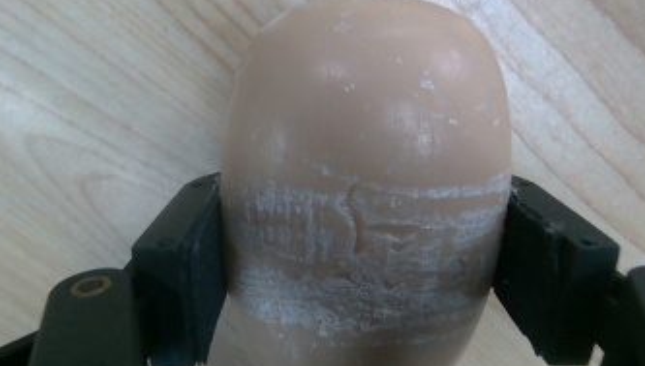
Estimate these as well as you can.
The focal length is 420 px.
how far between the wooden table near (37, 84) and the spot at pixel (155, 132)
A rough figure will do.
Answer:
29 mm
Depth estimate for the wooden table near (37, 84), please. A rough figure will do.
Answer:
100 mm
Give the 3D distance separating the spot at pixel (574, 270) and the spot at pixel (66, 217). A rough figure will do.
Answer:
117 mm
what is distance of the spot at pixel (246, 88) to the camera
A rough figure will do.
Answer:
72 mm
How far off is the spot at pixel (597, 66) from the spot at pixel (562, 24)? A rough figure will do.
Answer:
14 mm
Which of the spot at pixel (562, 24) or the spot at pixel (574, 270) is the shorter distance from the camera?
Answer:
the spot at pixel (574, 270)
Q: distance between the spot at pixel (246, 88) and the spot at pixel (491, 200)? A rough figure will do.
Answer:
46 mm
